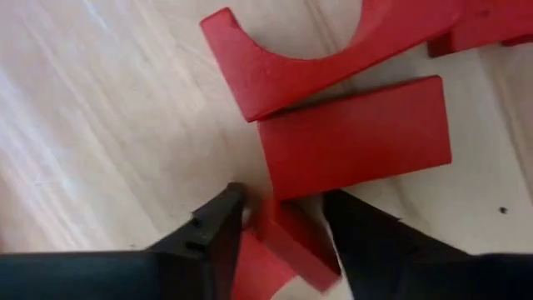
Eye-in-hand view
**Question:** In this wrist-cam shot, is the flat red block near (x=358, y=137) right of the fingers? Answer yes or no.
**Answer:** Yes

